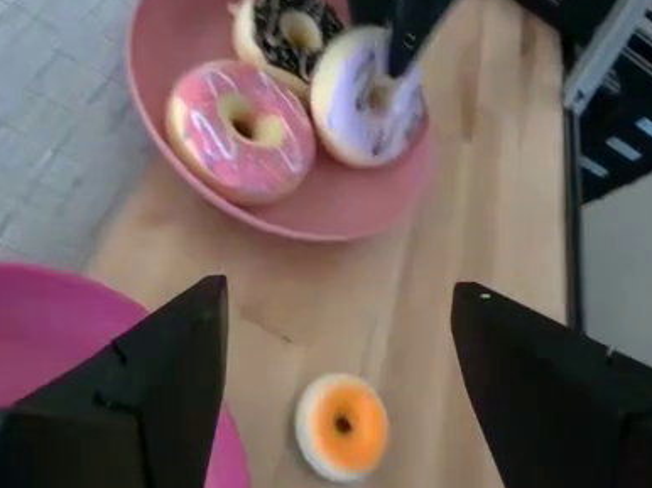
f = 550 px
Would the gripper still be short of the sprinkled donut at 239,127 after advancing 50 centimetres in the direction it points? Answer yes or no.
No.
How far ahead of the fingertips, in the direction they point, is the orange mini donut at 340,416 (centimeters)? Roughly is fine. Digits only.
13
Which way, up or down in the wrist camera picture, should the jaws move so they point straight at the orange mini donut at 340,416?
down
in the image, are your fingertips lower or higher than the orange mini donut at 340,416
Higher.
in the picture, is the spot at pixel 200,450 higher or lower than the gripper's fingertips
Lower.
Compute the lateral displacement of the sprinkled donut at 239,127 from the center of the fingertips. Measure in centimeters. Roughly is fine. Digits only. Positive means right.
-4
